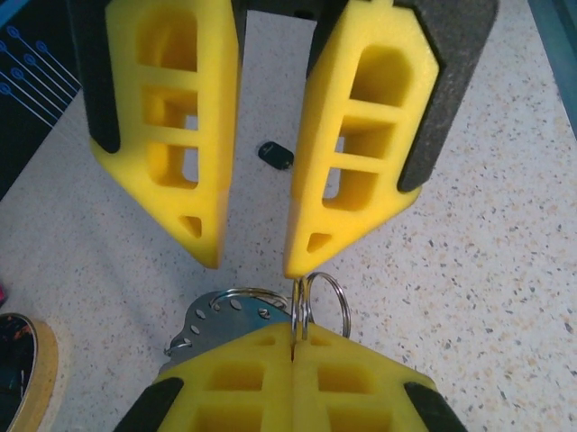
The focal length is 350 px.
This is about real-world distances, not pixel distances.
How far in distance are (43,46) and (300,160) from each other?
2.397 ft

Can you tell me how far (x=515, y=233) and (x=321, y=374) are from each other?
0.205 metres

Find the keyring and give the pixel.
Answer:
(306, 301)

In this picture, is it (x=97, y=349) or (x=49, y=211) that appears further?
(x=49, y=211)

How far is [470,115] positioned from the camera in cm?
28.3

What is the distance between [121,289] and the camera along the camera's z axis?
0.329 meters

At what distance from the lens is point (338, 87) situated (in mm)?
64

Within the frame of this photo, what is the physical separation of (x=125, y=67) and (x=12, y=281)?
18.18 inches

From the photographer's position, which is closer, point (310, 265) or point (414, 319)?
point (310, 265)

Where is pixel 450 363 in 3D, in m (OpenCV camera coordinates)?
(0.092, 0.084, 0.197)

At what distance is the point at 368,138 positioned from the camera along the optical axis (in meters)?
0.078

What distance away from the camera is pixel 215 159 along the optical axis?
0.230 feet

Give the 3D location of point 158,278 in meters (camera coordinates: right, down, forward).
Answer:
(-0.119, 0.057, 0.319)

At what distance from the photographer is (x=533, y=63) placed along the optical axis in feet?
0.948

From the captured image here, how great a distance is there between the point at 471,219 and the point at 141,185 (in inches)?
8.91

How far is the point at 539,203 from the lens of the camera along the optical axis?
22.6 cm

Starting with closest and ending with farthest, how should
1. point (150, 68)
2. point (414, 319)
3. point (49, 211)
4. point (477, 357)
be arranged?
point (150, 68)
point (477, 357)
point (414, 319)
point (49, 211)

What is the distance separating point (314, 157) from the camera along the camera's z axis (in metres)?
0.071
